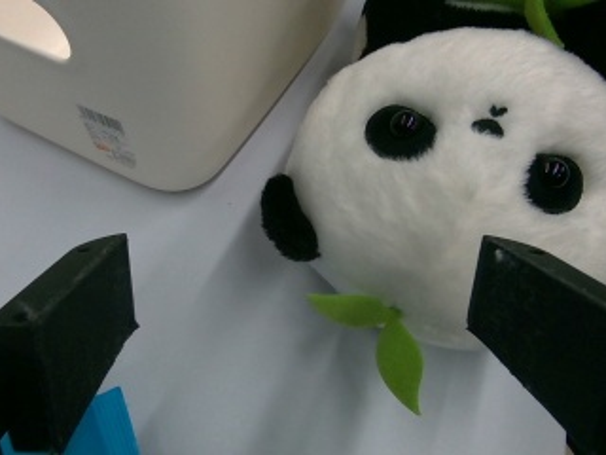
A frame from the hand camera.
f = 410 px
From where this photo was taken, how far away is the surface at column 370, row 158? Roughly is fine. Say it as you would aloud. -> Six inches.
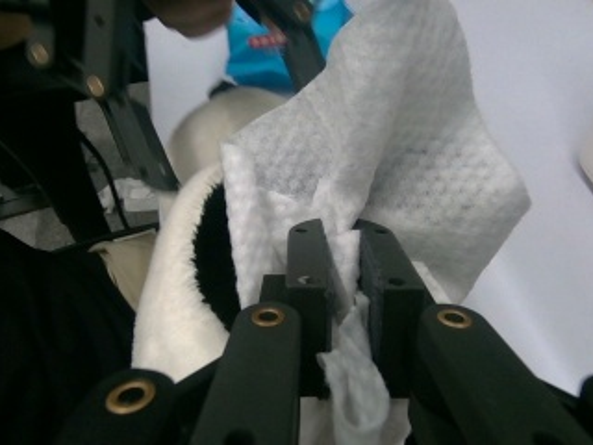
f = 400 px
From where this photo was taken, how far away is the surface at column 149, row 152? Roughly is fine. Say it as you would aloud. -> Six inches.
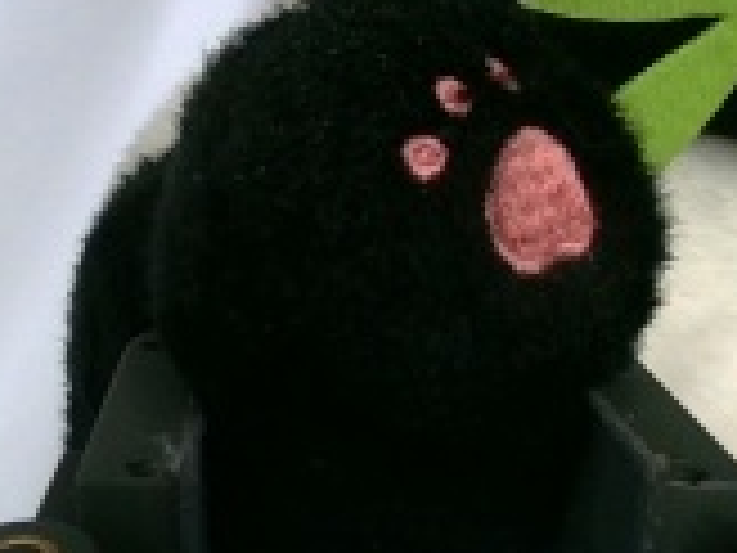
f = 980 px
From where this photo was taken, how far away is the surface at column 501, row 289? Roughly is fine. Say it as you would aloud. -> Three inches.
